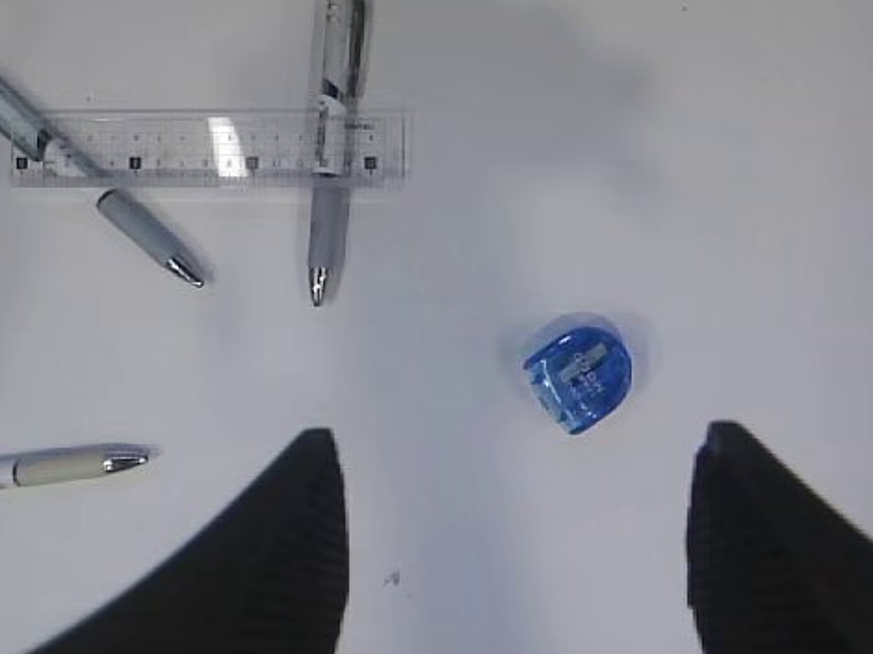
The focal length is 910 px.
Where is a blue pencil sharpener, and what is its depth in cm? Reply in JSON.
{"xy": [580, 378], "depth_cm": 36.1}
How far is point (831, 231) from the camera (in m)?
0.372
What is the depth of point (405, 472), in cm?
38.2
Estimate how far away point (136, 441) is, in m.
0.392
